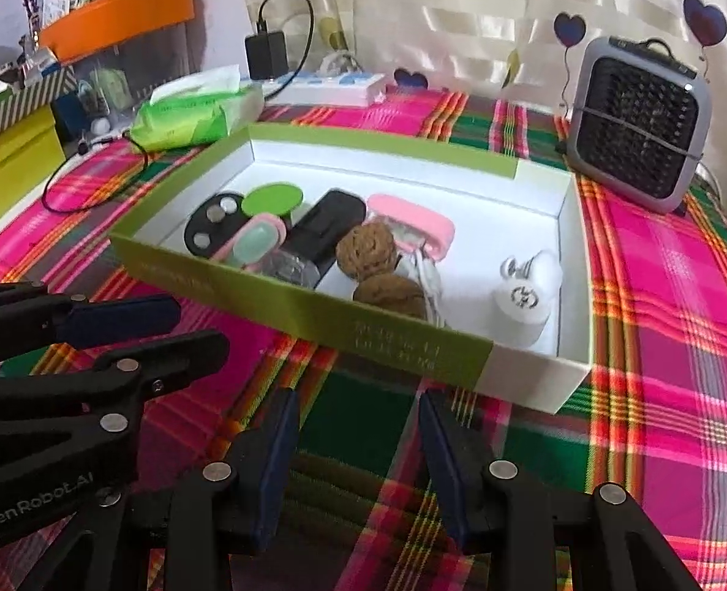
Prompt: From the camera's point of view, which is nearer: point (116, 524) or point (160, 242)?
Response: Of the two, point (116, 524) and point (160, 242), the one nearest the camera is point (116, 524).

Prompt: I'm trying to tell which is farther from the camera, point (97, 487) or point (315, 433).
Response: Looking at point (97, 487) and point (315, 433), the one further back is point (315, 433).

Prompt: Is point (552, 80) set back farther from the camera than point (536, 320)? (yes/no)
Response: yes

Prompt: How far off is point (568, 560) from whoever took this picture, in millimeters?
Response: Point (568, 560) is at a depth of 93 mm.

